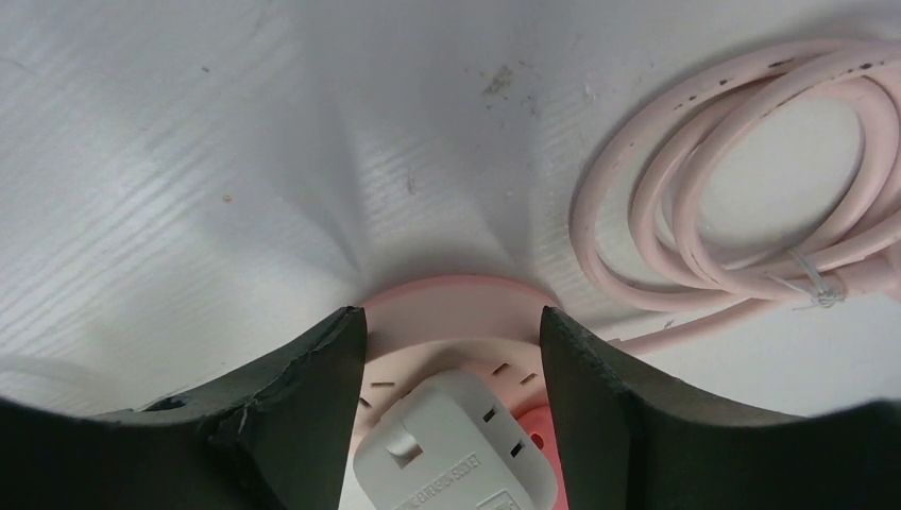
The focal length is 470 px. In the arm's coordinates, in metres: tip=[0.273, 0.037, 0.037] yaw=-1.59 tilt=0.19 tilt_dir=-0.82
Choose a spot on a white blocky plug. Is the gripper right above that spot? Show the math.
White blocky plug: at (448, 456)
Where the gripper would land: (449, 316)
Error right in the picture: about -0.005 m
Error up in the picture: about -0.023 m
Picture right, in the arm's axes = (cos(yaw), sin(yaw)) = (cos(-1.59), sin(-1.59)) = (-0.019, -1.000)
Picture up, in the arm's axes = (-sin(yaw), cos(yaw)) = (1.000, -0.019)
Move = error right * picture right + error up * picture up = -0.005 * (-0.019, -1.000) + (-0.023) * (1.000, -0.019) = (-0.023, 0.005) m
New position = tip + move = (0.273, 0.037) + (-0.023, 0.005) = (0.250, 0.042) m
Distance to move = sqrt((-0.023)^2 + 0.005^2) = 0.024 m
Lined up (within 0.02 m)? 0.024 >= 0.02, so no
